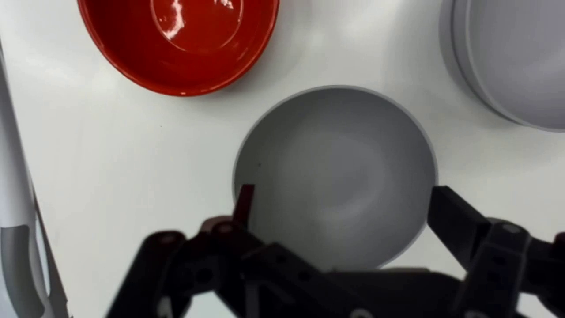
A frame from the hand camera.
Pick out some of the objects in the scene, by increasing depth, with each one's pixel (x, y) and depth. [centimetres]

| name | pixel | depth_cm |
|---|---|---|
| gray bowl | [511, 53] | 29.0 |
| red bowl | [176, 47] | 31.3 |
| gray bowl | [344, 178] | 33.7 |
| white gray plastic handle | [31, 286] | 37.1 |

